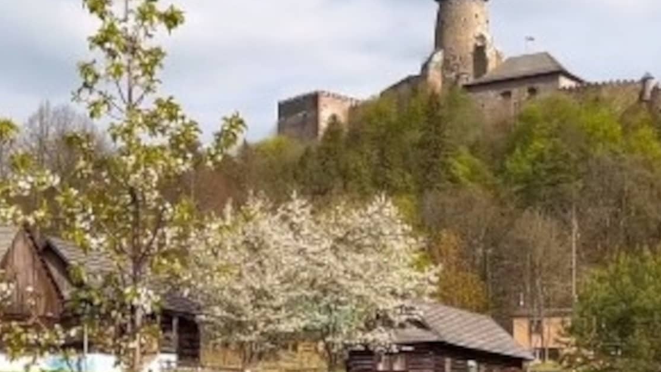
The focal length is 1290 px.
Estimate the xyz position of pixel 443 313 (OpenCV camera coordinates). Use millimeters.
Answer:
(5585, 6306, 63592)

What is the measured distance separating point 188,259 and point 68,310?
3.23 ft

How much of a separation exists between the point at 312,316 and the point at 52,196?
5109 centimetres

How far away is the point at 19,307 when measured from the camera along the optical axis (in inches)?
1784

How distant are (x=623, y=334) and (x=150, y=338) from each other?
4195cm

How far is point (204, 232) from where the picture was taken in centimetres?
970

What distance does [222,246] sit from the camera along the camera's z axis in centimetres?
998

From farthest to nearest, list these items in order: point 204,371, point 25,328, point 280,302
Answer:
point 280,302 > point 204,371 > point 25,328

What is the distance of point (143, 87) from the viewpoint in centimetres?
975

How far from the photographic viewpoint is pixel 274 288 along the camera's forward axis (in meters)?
60.1

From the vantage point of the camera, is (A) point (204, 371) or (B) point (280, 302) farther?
(B) point (280, 302)

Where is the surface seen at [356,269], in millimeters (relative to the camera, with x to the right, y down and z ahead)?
(1234, 4009, 62214)

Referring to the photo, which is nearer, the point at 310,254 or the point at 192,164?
the point at 192,164

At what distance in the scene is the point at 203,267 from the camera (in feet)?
31.2

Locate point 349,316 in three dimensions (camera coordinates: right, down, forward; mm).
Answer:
(888, 6070, 60071)

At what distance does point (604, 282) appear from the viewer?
2108 inches

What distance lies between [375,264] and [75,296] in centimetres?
5388

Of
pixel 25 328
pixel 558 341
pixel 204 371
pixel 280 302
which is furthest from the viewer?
pixel 558 341

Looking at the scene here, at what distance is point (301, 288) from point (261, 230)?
3.96 m

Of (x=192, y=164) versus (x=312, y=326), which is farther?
(x=312, y=326)

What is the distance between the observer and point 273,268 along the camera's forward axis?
6085 centimetres

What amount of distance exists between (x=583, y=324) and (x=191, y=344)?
60.3 feet

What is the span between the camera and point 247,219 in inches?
401
